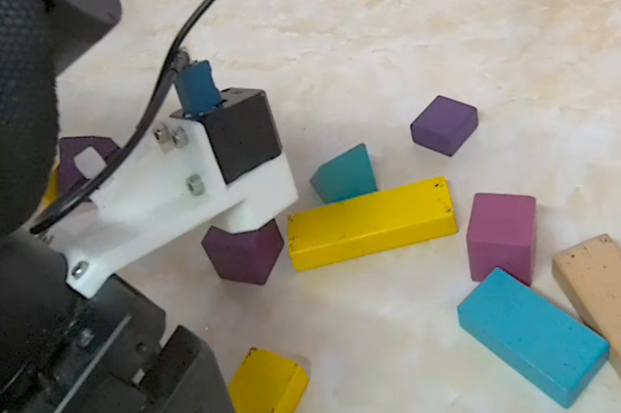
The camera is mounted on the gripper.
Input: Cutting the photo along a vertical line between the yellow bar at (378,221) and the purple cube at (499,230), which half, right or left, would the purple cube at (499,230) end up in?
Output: right
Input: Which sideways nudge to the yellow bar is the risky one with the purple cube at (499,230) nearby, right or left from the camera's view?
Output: right
